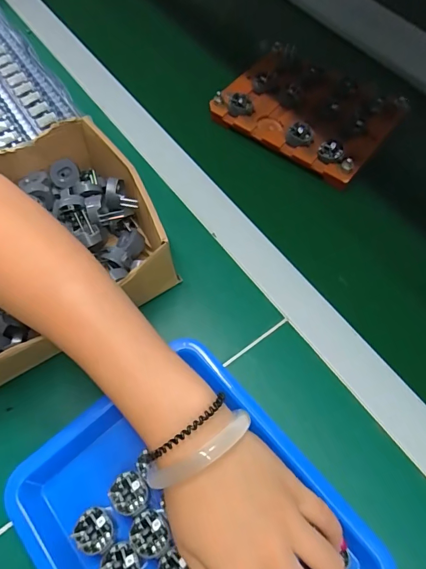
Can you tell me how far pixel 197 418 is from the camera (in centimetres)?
21.6

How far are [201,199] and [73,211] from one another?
12.5 centimetres

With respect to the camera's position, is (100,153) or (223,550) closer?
(223,550)

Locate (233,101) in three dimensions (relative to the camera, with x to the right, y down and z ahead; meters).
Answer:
(0.023, -0.210, 0.463)

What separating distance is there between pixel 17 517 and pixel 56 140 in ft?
1.018

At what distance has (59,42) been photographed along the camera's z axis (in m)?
0.567

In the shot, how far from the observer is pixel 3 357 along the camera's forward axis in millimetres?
279

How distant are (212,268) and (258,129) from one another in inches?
7.31

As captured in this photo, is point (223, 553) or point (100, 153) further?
point (100, 153)

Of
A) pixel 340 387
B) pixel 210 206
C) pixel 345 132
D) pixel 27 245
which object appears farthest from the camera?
pixel 345 132

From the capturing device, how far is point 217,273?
1.250 feet

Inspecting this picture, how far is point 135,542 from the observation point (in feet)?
0.894

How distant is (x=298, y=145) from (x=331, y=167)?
4.4 centimetres

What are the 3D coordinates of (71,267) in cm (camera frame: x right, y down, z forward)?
(-8.2, -1.0, 23.2)

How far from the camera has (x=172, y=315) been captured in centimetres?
35.7

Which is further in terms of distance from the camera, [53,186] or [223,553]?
[53,186]

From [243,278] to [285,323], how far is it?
0.061 metres

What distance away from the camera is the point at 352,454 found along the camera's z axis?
30.0 centimetres

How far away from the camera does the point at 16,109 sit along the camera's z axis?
0.431 m

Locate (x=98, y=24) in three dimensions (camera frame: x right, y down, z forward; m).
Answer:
(-0.252, -0.573, 0.885)

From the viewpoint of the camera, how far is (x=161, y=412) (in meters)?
0.215

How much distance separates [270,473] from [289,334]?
0.455ft

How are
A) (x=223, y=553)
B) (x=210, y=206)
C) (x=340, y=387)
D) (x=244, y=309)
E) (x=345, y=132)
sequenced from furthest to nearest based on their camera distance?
(x=345, y=132) → (x=210, y=206) → (x=244, y=309) → (x=340, y=387) → (x=223, y=553)
